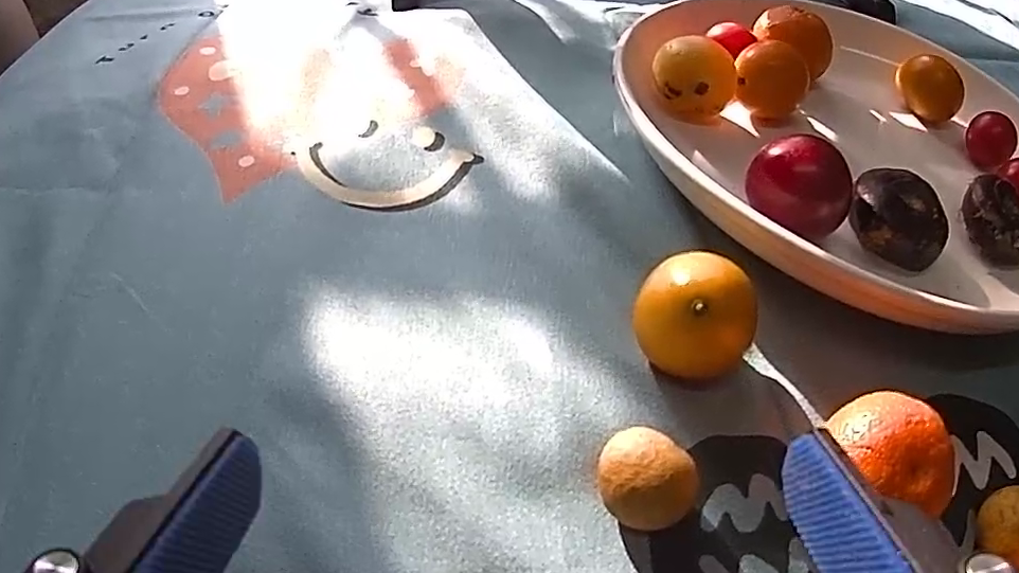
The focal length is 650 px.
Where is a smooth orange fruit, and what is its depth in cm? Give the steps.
Location: (693, 314)
Edge pixels: (694, 251), (694, 379)
Apparent size = 379 − 251 = 128 px
Physical size ≈ 3.7 cm
Depth = focal length × physical size ÷ apparent size = 650 × 3.7 ÷ 128 = 18.8 cm
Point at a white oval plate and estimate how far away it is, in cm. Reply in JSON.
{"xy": [852, 103], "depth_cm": 32.0}
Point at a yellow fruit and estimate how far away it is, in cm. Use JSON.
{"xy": [646, 476], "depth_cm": 15.1}
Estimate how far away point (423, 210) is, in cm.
24.6
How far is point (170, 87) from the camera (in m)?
0.287
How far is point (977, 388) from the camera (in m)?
0.191
